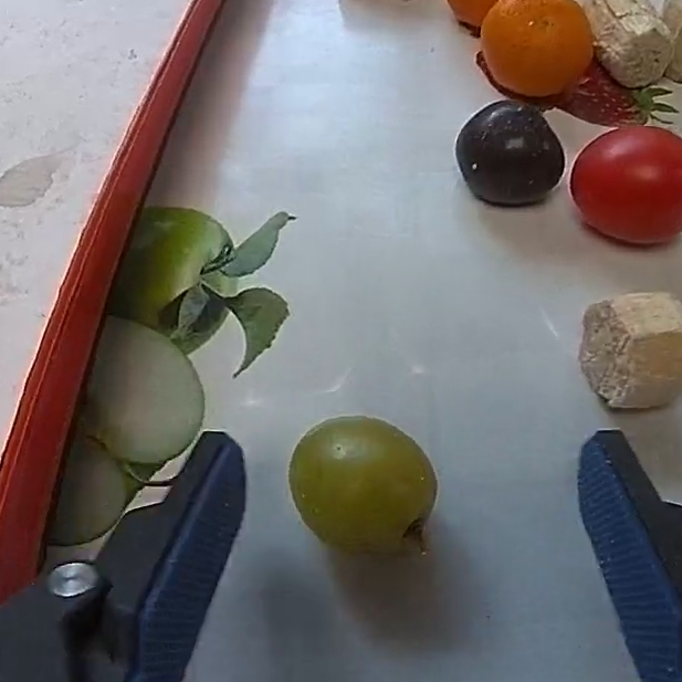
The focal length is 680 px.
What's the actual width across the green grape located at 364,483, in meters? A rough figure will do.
Roughly 0.03m.
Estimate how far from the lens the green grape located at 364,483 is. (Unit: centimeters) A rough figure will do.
Roughly 11cm.
